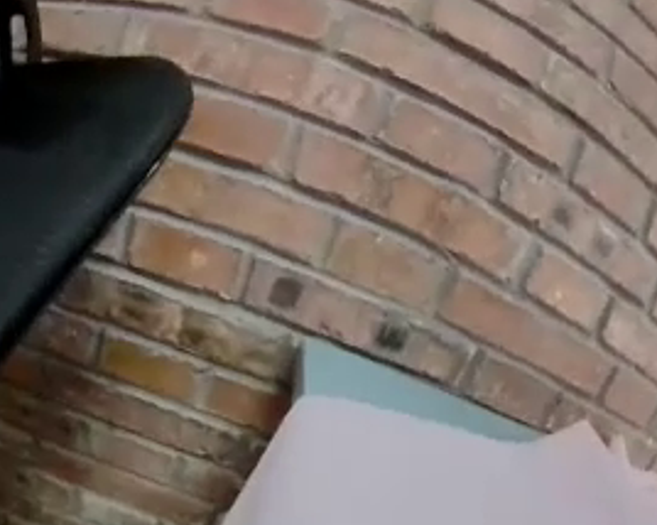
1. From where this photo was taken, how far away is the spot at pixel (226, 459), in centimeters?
34.7
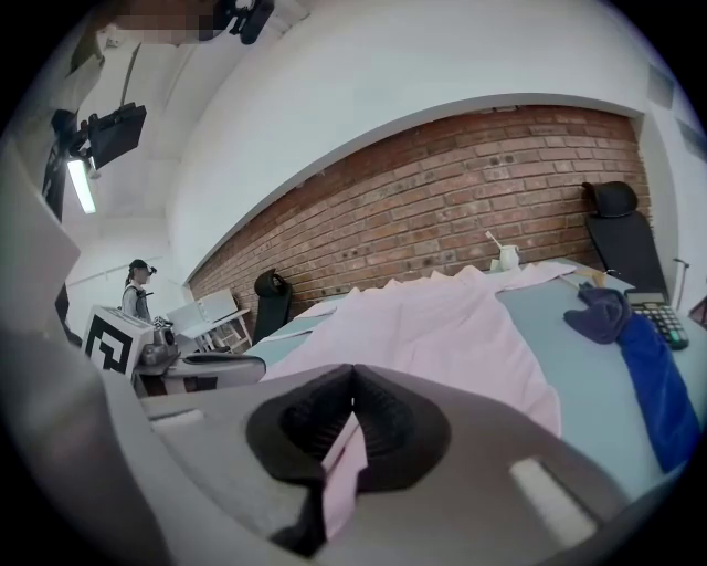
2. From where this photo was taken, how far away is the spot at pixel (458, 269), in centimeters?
66.0
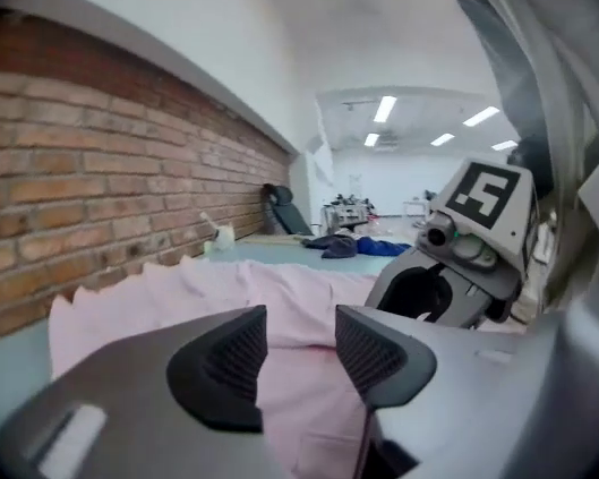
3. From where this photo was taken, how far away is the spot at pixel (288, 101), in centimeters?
121.8
